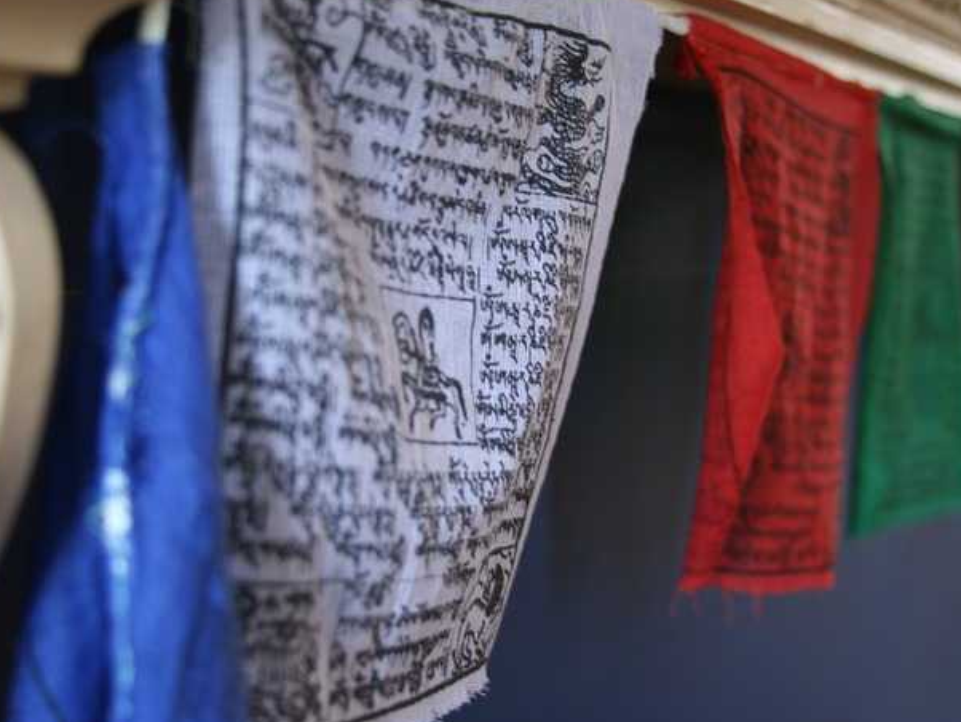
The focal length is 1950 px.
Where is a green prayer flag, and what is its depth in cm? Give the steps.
Location: (918, 331)
Edges: (912, 519), (925, 107)
Size in pixels = √((925 - 912)² + (519 - 107)²) = 412 px
Real size ≈ 18.9 cm
Distance = focal length · real size / size in pixels = 1950 · 18.9 / 412 = 89.5 cm
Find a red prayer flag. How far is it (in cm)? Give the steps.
Location: (779, 313)
Edges: (770, 591), (794, 59)
Size in pixels = √((794 - 770)² + (591 - 59)²) = 533 px
Real size ≈ 20.4 cm
Distance = focal length · real size / size in pixels = 1950 · 20.4 / 533 = 74.6 cm
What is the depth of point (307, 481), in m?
0.547
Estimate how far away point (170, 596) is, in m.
0.507
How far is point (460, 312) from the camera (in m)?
0.596
